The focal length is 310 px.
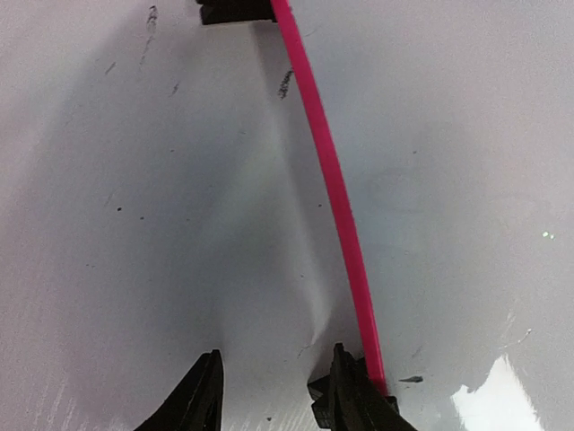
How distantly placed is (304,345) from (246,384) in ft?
0.09

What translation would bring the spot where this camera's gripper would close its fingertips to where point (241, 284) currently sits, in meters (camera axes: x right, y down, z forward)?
(-0.014, -0.025, 0.014)

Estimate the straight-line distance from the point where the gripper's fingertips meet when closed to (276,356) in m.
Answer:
0.02

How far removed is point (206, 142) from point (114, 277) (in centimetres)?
5.8

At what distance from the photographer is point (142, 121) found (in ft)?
0.33

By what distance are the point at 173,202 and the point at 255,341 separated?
59mm

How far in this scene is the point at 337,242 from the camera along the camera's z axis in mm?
124

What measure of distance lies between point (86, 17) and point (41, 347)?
13.0 cm

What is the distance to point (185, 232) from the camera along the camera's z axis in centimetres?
10.2

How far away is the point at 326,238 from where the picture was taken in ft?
0.40

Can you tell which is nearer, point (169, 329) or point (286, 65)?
point (169, 329)

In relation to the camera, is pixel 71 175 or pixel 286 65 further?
pixel 286 65

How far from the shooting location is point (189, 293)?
101 mm

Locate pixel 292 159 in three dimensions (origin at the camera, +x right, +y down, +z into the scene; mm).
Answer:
(5, -20, 120)

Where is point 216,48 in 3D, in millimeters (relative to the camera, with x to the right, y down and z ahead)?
(-26, -66, 111)

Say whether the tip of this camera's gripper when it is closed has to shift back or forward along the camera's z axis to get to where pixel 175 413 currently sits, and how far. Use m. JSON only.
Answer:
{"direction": "back", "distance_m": 0.035}

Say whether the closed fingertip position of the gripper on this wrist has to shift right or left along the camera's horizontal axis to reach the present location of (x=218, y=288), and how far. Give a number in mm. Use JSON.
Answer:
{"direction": "left", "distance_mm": 22}

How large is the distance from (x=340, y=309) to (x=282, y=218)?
1.81 inches

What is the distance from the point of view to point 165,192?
0.10 meters

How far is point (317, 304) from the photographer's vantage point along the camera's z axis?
0.12 meters

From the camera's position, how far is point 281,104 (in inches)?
4.72

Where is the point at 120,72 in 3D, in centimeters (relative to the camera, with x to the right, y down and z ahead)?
(-6.0, -5.2, 9.7)

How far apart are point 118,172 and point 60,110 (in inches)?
1.36

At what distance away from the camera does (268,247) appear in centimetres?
11.3
